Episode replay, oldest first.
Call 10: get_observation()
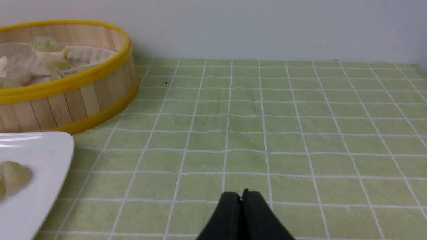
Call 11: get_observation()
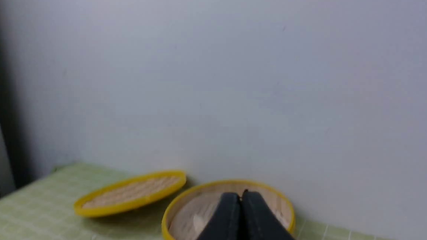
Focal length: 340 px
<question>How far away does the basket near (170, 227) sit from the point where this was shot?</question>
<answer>The camera is 0.659 metres from the basket near (170, 227).</answer>
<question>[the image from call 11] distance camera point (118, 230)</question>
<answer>Estimated at 0.747 metres.</answer>
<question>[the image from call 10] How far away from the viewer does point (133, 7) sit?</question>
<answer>About 0.579 metres from the camera.</answer>
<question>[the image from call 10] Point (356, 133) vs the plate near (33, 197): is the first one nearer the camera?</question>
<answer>no</answer>
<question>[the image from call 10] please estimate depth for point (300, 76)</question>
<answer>That's 0.547 metres.</answer>
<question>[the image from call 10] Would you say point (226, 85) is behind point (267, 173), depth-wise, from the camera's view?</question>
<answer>yes</answer>
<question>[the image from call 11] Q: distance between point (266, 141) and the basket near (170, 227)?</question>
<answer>approx 0.270 metres</answer>
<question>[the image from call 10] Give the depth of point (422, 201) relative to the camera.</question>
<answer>0.313 metres.</answer>
